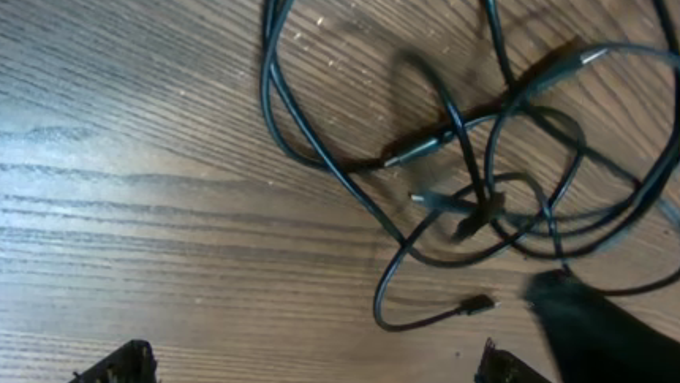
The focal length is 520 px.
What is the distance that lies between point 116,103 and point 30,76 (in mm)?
30

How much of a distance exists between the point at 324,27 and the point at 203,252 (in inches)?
4.97

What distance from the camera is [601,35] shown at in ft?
0.876

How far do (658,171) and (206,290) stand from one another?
32.0 centimetres

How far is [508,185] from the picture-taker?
0.316 metres

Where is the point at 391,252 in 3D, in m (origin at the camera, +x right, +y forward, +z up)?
(0.031, 0.314, -0.037)

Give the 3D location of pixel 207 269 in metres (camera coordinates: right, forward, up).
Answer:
(-0.069, 0.266, -0.041)

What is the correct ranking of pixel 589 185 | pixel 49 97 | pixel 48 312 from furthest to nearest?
pixel 589 185 > pixel 48 312 > pixel 49 97

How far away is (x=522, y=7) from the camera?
23.8cm

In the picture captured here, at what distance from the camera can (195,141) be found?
218 mm

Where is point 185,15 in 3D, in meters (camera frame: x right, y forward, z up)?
(-0.056, 0.184, 0.064)

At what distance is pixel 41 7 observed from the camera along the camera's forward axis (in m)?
0.166

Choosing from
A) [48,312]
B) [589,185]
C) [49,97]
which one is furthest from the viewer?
[589,185]

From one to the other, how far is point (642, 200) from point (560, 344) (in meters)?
0.262

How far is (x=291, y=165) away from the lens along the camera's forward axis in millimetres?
245

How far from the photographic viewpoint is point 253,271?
28.0 cm

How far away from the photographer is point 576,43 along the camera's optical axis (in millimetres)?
264

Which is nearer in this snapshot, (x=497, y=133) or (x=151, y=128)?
(x=151, y=128)

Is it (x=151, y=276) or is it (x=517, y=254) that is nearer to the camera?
(x=151, y=276)

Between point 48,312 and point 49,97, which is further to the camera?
point 48,312

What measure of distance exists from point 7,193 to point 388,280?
21.6 centimetres

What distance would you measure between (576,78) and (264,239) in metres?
0.188

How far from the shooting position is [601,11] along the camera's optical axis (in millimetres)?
257
